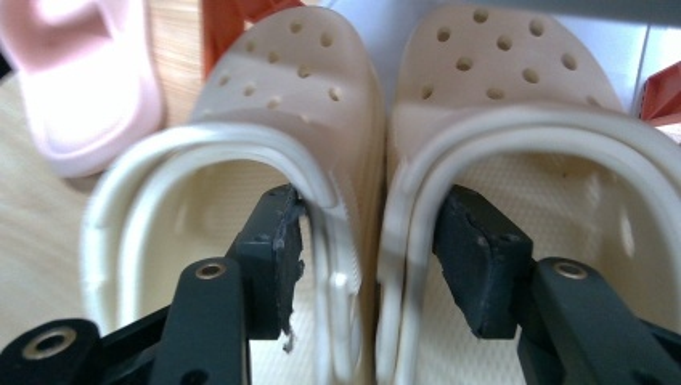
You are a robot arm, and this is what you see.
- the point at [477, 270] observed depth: 7.3 cm
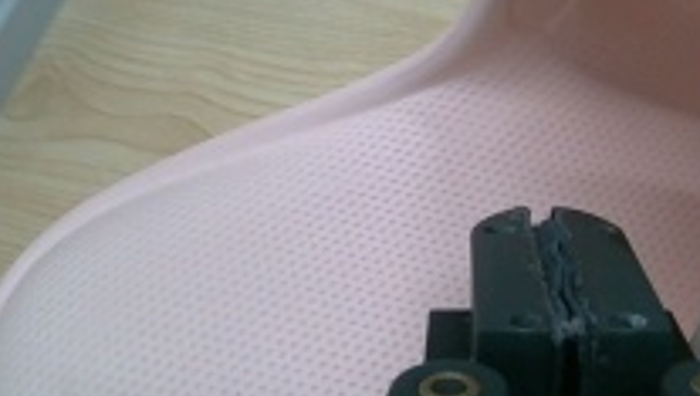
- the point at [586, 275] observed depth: 8.4 cm
